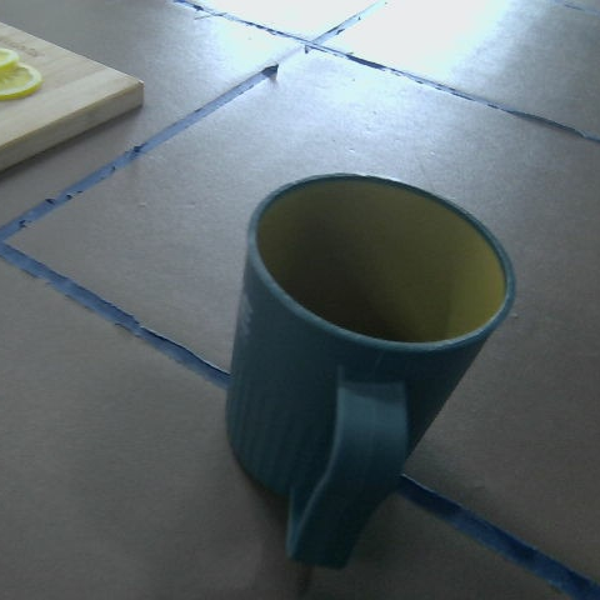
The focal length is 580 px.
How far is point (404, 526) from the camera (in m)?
0.22
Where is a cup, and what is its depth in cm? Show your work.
Position in the image: (376, 288)
Opposite edges: (247, 471), (425, 192)
Apparent size = √((425 − 247)² + (471 − 192)²) = 331 px
True size ≈ 12.1 cm
Distance = focal length × true size / apparent size = 580 × 12.1 / 331 = 21.2 cm
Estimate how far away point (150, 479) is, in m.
0.22
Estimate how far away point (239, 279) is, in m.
0.31
